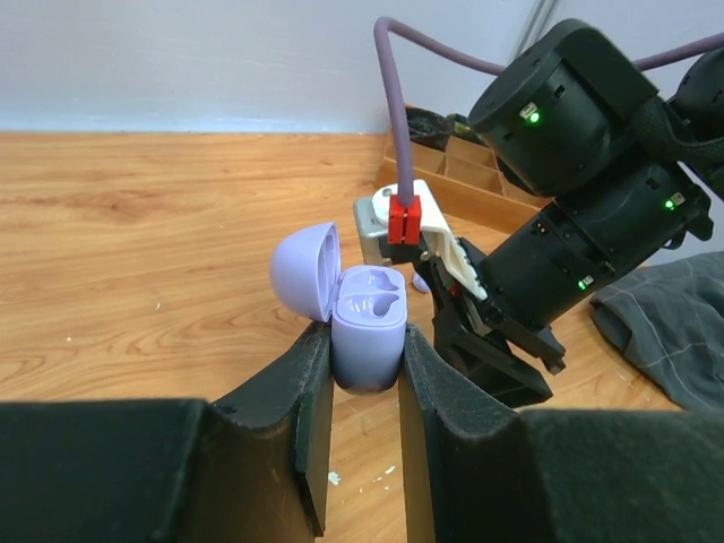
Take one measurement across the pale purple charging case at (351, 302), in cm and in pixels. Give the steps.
Actual size ≈ 4.6 cm
Edges: (301, 231), (398, 369)
Apparent size = √((398 − 301)² + (369 − 231)²) = 169 px
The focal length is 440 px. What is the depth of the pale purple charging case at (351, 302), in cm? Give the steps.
Distance = focal length × actual size / apparent size = 440 × 4.6 / 169 = 12.0 cm
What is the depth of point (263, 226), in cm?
47.3
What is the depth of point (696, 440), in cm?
3.2
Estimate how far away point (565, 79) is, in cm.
19.7
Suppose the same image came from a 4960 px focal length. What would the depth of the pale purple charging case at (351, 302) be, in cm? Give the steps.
Distance = focal length × actual size / apparent size = 4960 × 4.6 / 169 = 135.0 cm
